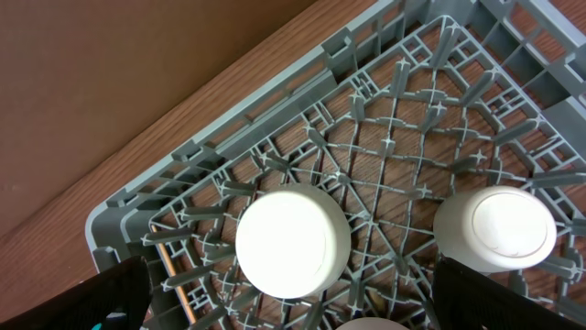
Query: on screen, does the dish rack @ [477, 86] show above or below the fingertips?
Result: In the photo, the dish rack @ [477, 86] is above the fingertips.
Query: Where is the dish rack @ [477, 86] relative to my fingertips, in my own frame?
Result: Roughly 17.7 cm to the right, 2.2 cm up and 21.6 cm forward.
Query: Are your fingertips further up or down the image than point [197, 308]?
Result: In the image, the fingertips appear further up.
